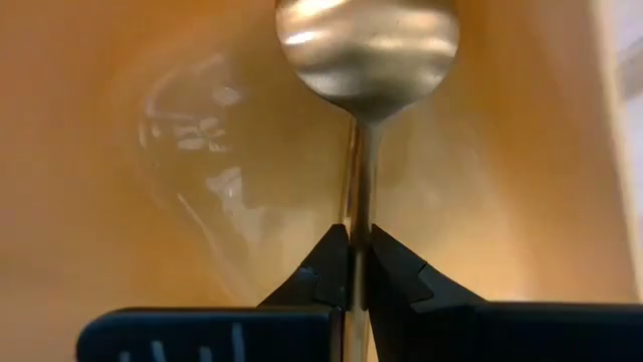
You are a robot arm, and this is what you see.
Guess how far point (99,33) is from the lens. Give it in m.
0.099
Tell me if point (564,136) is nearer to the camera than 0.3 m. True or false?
true
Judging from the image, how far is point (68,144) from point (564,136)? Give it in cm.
19.0
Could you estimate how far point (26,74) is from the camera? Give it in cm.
9.9
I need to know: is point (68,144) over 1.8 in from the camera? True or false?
true
